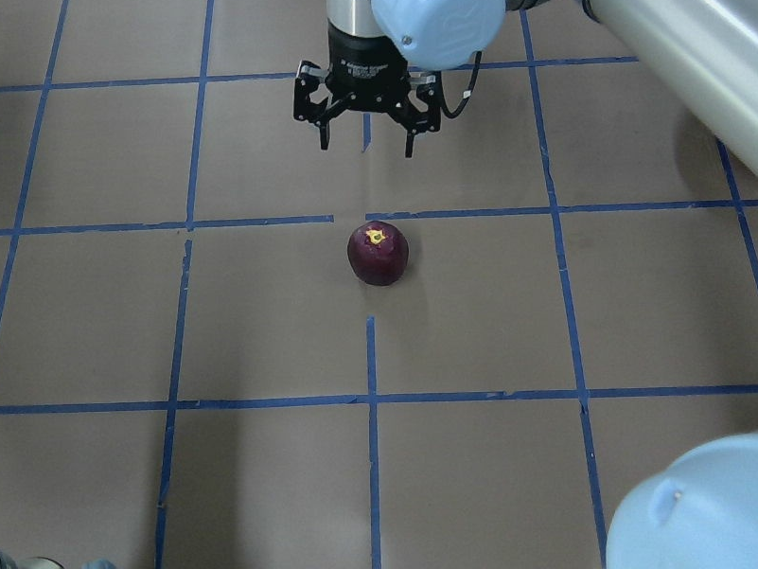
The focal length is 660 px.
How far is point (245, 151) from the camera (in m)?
0.94
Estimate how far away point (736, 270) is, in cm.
83.0
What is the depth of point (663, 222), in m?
0.86
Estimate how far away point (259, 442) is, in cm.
77.2
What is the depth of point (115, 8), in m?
1.06
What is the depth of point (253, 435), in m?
0.78
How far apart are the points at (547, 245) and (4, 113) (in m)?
0.81
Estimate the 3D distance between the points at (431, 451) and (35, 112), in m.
0.75
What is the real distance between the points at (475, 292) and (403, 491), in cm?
25.4
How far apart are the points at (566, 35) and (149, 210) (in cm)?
65.9
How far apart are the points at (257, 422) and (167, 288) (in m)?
0.21
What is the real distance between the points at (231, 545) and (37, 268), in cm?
43.7
